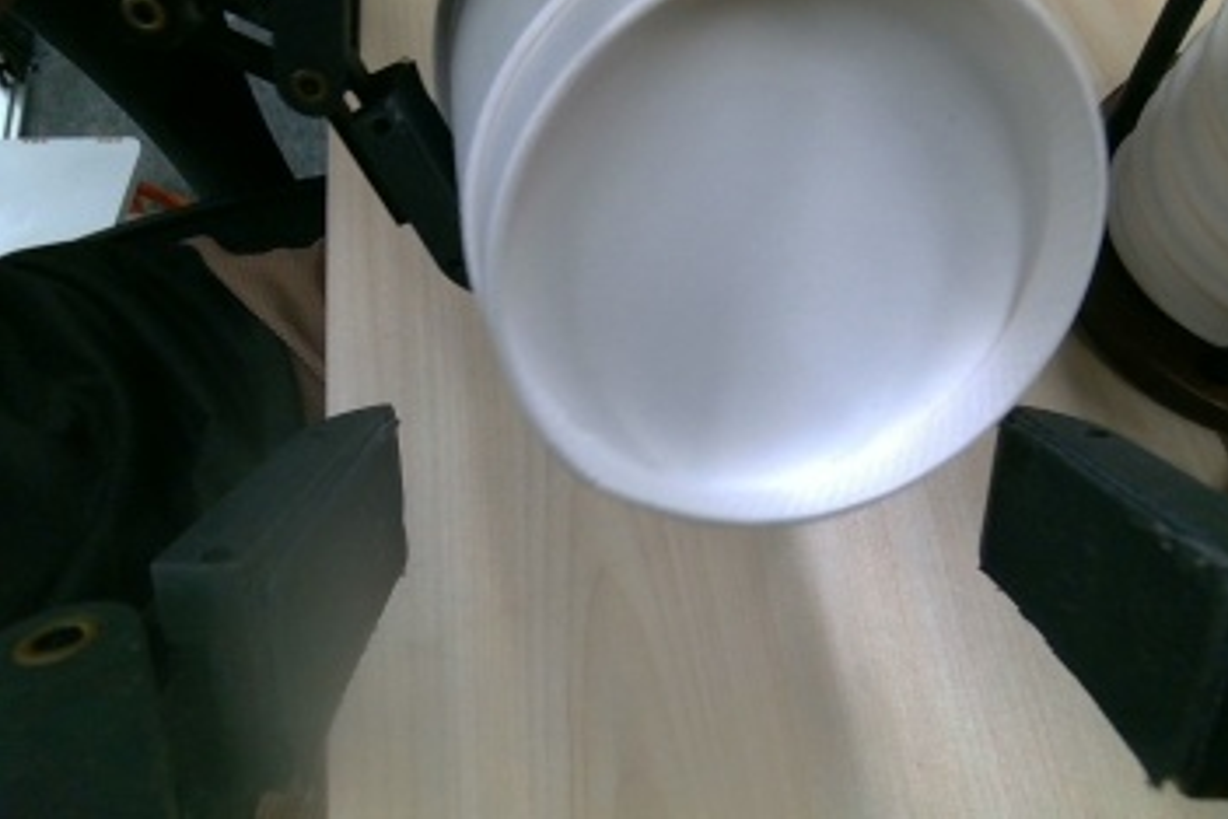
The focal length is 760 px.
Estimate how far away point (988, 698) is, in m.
0.162
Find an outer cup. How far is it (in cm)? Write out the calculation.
Pixel: (781, 162)
Edge pixels: (470, 250), (1093, 250)
Size in the image = 1093 - 470 = 623 px
Real size ≈ 6.1 cm
Distance = focal length × real size / size in the image = 760 × 6.1 / 623 = 7.4 cm
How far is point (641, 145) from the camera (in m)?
0.068
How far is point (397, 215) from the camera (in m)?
0.129
